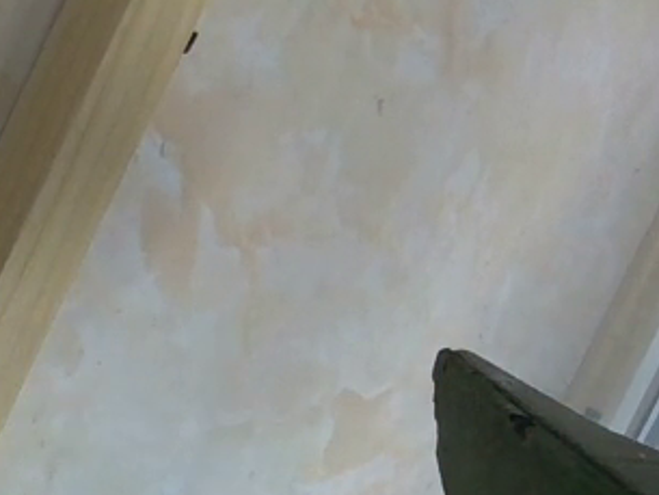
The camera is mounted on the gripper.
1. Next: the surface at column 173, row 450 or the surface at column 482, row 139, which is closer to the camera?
the surface at column 173, row 450
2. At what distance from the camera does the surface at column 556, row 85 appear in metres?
roughly 0.300 metres
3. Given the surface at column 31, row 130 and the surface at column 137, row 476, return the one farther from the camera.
the surface at column 137, row 476
